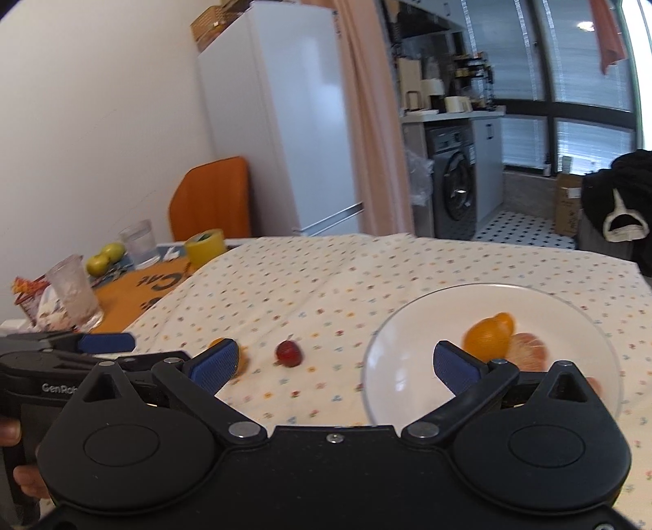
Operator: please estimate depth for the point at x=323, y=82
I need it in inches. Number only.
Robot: 38.0
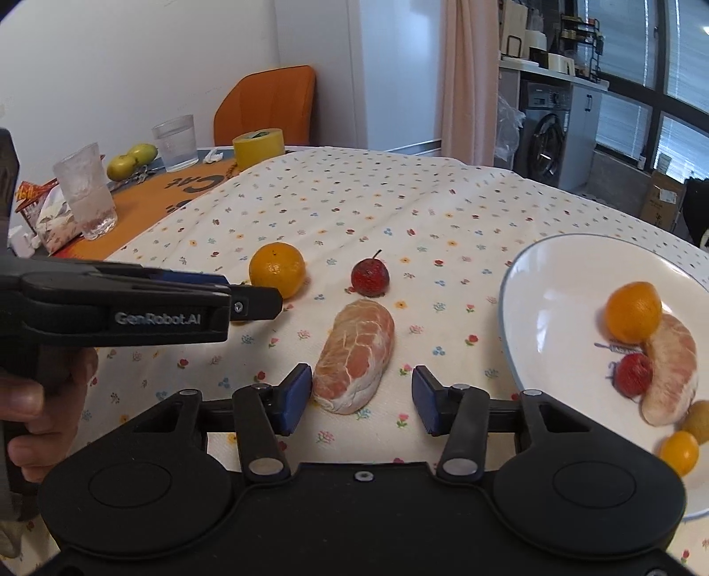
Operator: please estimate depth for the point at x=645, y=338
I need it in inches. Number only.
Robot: 5.8
